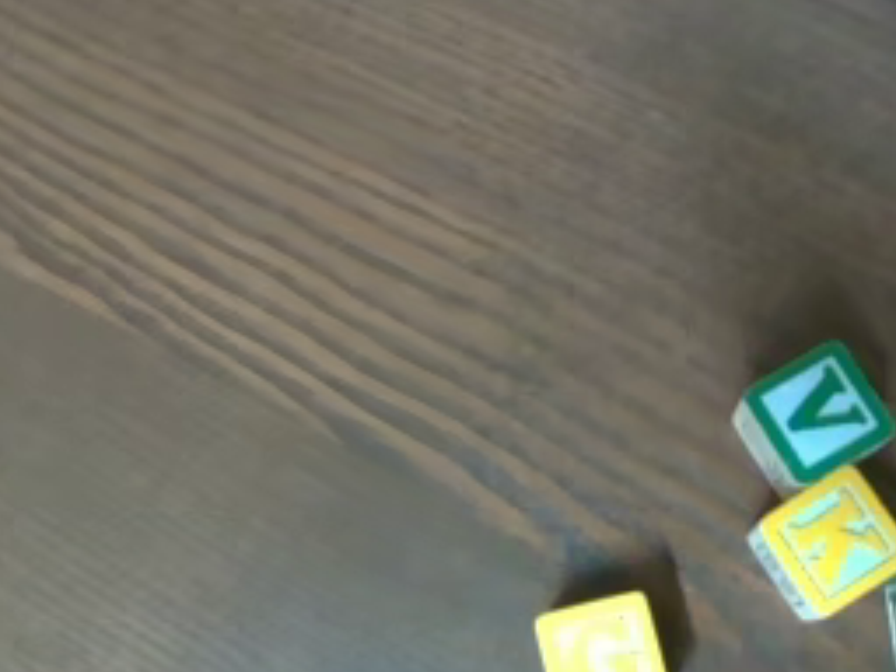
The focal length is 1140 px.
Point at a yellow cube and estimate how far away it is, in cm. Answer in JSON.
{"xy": [831, 547], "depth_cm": 29.4}
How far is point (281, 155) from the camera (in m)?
0.365
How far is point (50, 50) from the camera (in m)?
0.382
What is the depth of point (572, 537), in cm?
33.3
